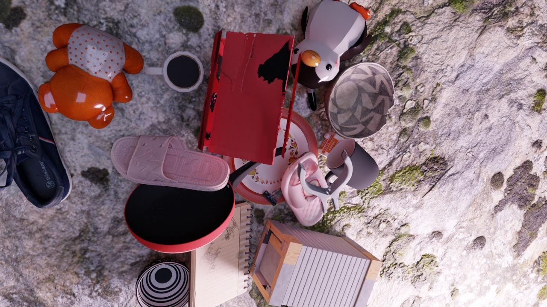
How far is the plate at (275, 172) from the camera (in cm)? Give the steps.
Edge pixels: (234, 189), (311, 127)
True span ≈ 22.7 cm
Span in pixels = √((311 − 234)² + (189 − 127)²) = 99 px
Focal length ≈ 390 px
Depth = focal length × true span ÷ span in pixels = 390 × 22.7 ÷ 99 = 89.4 cm
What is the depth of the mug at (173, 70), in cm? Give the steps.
Edge pixels: (144, 71), (203, 71)
True span ≈ 11.5 cm
Span in pixels = 203 − 144 = 59 px
Depth = focal length × true span ÷ span in pixels = 390 × 11.5 ÷ 59 = 76.0 cm
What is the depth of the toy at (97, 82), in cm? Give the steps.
Edge pixels: (45, 60), (131, 89)
True span ≈ 16.8 cm
Span in pixels = √((131 − 45)² + (89 − 60)²) = 91 px
Depth = focal length × true span ÷ span in pixels = 390 × 16.8 ÷ 91 = 72.0 cm
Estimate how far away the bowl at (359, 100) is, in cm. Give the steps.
Edge pixels: (359, 62), (359, 138)
True span ≈ 17.7 cm
Span in pixels = 138 − 62 = 76 px
Depth = focal length × true span ÷ span in pixels = 390 × 17.7 ÷ 76 = 90.8 cm
